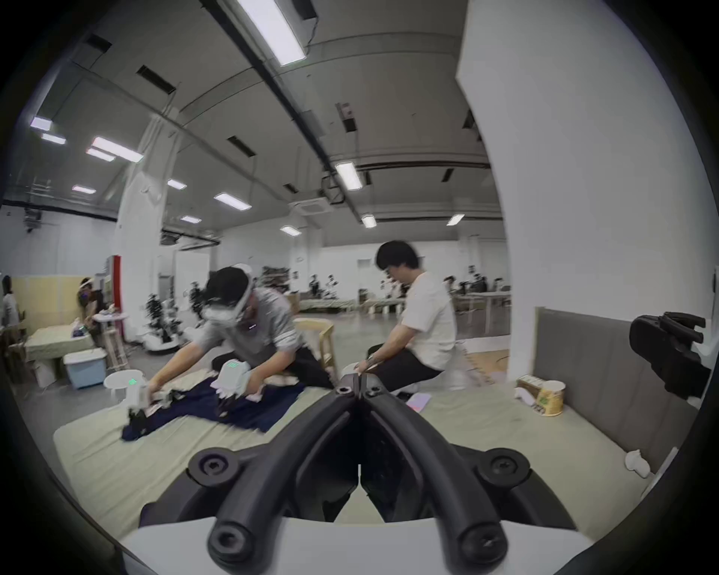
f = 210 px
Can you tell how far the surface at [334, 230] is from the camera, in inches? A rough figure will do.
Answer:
355 in
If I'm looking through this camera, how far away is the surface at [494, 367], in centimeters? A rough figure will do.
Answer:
198 cm
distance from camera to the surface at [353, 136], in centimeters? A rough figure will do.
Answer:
509 cm
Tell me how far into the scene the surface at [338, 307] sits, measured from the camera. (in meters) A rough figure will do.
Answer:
8.29 m
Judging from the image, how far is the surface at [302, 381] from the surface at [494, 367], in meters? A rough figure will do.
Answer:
2.08 m
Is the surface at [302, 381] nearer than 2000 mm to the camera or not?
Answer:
yes
